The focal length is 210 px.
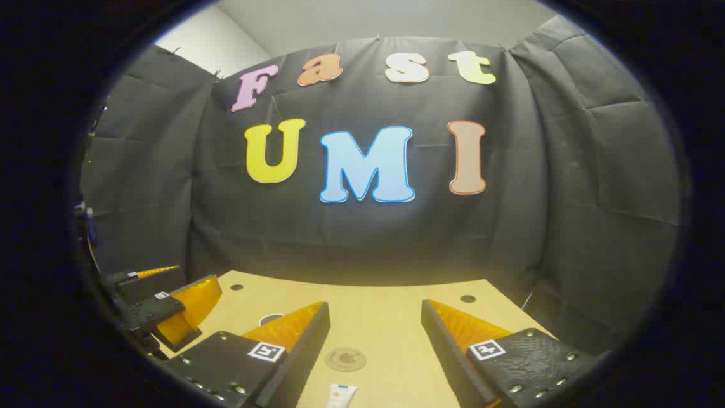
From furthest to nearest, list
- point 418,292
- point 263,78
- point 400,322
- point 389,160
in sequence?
point 263,78 → point 389,160 → point 418,292 → point 400,322

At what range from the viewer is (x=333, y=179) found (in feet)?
2.577

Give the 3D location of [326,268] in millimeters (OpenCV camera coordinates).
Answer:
(-147, 291, 783)

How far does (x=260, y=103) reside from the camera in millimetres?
860

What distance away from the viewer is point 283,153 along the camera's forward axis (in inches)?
32.66

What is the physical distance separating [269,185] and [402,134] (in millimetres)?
599

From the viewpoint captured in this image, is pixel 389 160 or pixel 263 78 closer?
pixel 389 160

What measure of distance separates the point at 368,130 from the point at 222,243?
93.4cm

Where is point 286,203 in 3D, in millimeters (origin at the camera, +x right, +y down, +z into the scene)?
(-319, -4, 818)

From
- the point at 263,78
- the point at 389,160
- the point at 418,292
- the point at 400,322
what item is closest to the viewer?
the point at 400,322

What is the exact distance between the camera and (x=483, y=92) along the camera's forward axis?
2.225ft

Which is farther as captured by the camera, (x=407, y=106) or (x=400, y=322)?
(x=407, y=106)

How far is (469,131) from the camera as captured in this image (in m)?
0.666

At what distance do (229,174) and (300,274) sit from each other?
2.144 ft

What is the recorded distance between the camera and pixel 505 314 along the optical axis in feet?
1.307

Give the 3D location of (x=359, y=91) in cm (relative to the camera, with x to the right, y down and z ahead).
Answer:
(-2.4, -56.6, 78.1)

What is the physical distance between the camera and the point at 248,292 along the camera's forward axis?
1.961 feet

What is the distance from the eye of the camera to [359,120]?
0.776m

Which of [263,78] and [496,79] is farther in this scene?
[263,78]

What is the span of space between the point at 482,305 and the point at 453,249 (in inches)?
10.60

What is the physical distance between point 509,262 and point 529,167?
0.447 metres

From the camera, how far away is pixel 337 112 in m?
0.794

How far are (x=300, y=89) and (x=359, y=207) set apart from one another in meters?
0.717
